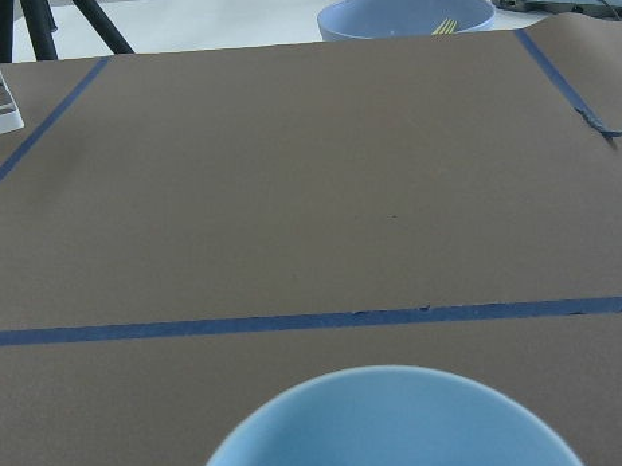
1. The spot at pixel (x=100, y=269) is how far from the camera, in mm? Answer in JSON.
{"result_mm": 331}
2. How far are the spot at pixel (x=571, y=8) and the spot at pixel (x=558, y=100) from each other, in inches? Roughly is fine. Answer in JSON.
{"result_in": 23}
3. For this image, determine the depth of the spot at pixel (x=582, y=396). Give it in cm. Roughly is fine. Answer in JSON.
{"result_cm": 23}
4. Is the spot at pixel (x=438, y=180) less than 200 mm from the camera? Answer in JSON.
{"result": false}
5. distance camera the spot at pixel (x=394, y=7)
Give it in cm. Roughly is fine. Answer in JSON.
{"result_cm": 77}
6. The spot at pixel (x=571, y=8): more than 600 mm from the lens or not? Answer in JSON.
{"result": true}
